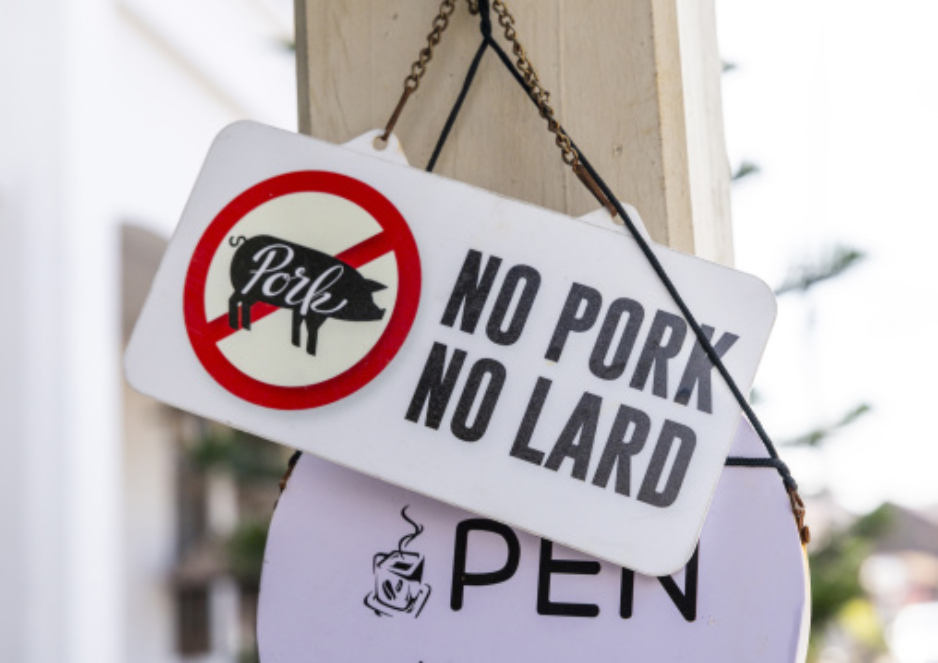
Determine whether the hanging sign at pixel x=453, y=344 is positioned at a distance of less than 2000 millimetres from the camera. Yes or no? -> Yes.
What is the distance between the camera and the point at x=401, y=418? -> Approximately 32.1 inches.
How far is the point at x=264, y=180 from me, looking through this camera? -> Estimated at 33.3 inches.
